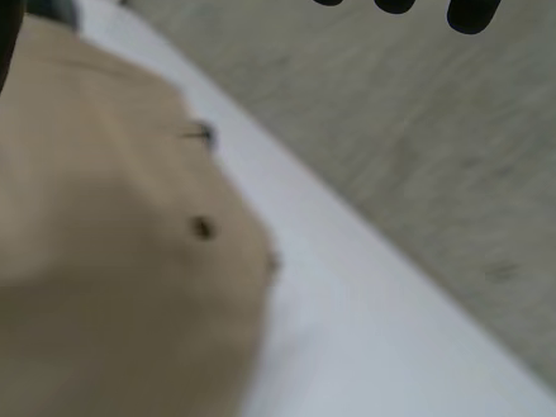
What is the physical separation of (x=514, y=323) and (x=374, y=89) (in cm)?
34.4

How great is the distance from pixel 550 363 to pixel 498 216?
181 millimetres

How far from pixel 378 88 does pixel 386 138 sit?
0.230ft

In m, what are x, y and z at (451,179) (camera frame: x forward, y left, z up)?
(0.652, -0.219, 0.038)

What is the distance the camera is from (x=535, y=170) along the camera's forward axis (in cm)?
60.7

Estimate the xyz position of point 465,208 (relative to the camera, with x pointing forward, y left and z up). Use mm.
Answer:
(649, -235, 1)

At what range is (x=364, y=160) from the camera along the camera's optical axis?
0.702m

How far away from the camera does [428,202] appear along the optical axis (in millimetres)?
668

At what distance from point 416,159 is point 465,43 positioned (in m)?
0.154

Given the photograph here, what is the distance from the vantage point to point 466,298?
659 mm

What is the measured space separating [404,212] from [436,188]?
0.170 feet

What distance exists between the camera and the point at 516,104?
60.8cm

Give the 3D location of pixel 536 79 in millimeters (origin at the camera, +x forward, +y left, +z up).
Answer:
(595, -299, 151)

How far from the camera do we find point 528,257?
2.041 ft

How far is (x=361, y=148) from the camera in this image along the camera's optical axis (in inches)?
27.66

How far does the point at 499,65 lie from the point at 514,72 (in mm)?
20

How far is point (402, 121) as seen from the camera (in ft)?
2.207

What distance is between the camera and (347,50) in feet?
2.288
